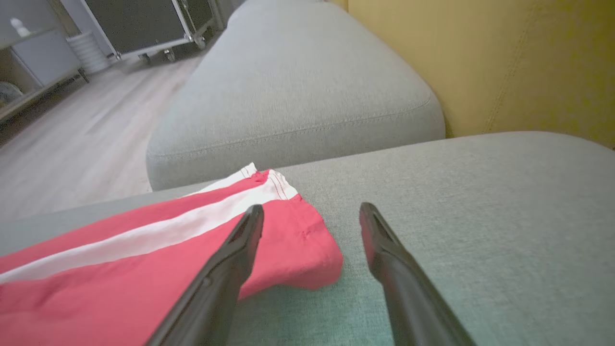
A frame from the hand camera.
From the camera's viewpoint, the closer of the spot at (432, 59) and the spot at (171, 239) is the spot at (171, 239).
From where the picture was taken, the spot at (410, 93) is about 40.3 centimeters away.
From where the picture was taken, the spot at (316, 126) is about 38.8 centimeters away.
